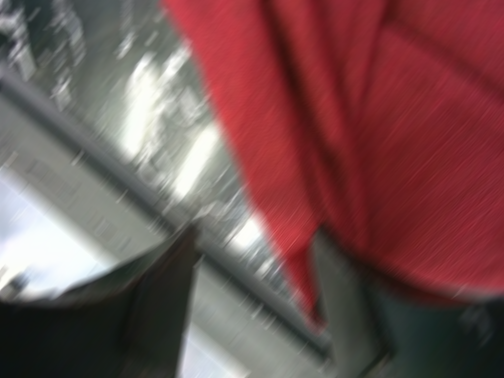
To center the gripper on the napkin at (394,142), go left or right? I'd say right.
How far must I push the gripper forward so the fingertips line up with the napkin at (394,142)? That'd be 1.8 cm.
